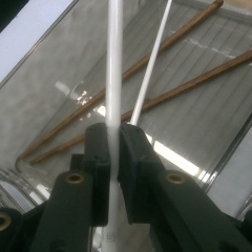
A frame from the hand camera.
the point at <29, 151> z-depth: 21.5 centimetres
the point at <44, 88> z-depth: 20.3 centimetres
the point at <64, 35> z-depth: 19.0 centimetres
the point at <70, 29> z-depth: 19.3 centimetres
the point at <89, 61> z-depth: 24.1 centimetres
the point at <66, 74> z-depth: 21.9 centimetres
